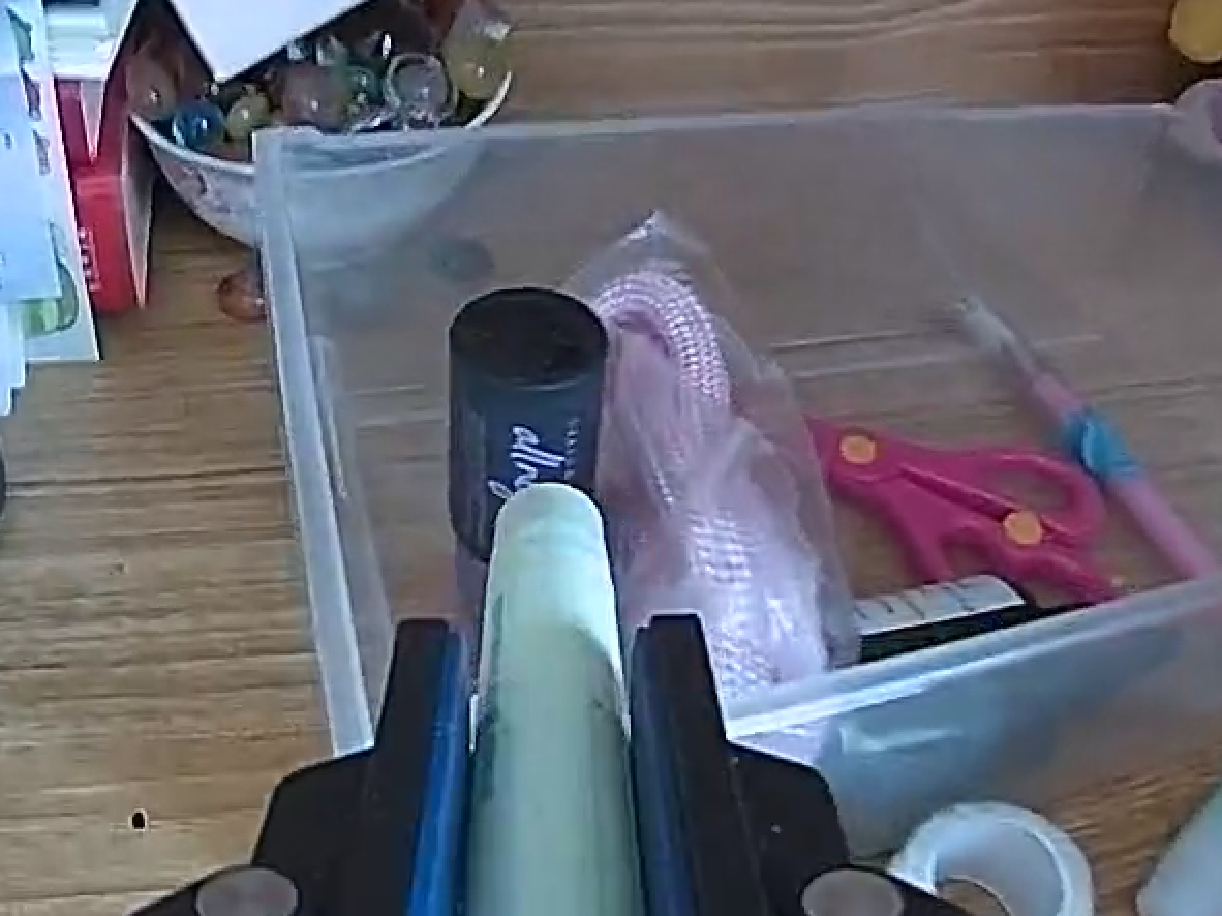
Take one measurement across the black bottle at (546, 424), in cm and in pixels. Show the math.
Real span ≈ 2.4 cm
Edge pixels: (449, 424), (600, 424)
Span in pixels = 600 - 449 = 151 px
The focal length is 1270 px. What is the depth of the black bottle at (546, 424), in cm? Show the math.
Depth = focal length · real span / span in pixels = 1270 · 2.4 / 151 = 20.2 cm
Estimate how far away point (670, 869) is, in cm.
8.1
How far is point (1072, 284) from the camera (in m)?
0.367
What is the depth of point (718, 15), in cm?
42.9
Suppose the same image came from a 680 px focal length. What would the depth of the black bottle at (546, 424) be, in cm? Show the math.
Depth = focal length · real span / span in pixels = 680 · 2.4 / 151 = 10.8 cm
